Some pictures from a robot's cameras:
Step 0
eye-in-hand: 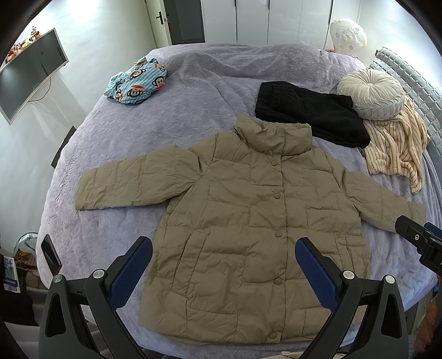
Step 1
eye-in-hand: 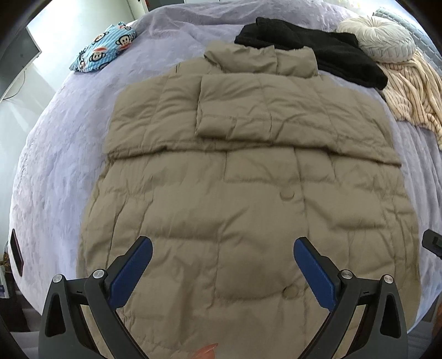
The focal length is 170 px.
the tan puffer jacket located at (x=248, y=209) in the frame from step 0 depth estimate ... 391 millimetres
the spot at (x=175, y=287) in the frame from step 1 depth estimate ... 145 millimetres
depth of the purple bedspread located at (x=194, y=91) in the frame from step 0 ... 655 millimetres
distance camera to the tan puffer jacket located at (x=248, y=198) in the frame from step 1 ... 174 millimetres
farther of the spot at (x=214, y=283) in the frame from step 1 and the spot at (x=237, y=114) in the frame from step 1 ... the spot at (x=237, y=114) in the frame from step 1
